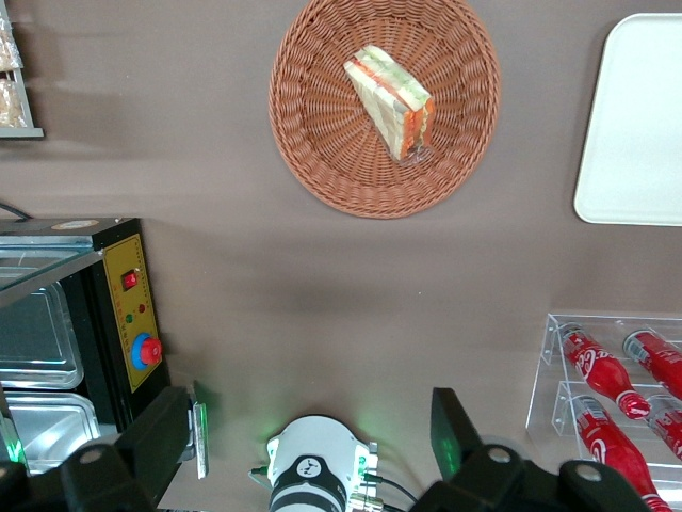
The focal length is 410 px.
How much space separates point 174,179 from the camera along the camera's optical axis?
0.63 m

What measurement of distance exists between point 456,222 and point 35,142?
2.137 feet

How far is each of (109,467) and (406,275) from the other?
0.57 metres

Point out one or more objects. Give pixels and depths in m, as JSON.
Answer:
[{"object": "black control box", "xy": [124, 309], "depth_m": 0.605}, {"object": "basket", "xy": [321, 159], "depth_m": 0.592}]

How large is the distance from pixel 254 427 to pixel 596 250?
2.137ft

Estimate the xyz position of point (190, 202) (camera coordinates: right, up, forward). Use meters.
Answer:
(-0.238, 0.092, 0.639)

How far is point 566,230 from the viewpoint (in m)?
0.61

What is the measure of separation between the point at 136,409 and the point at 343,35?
24.79 inches

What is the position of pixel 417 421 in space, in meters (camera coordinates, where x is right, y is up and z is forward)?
(0.131, -0.285, 0.735)

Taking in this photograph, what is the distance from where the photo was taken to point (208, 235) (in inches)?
25.76

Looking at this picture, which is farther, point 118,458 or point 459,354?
point 459,354

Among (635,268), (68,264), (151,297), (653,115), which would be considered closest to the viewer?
(68,264)

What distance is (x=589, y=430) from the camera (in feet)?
1.81

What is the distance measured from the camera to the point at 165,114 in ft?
1.97

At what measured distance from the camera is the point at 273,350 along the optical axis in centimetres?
71.1

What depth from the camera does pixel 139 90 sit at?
1.945 feet

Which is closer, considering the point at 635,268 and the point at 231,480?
the point at 635,268

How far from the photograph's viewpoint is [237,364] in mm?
726
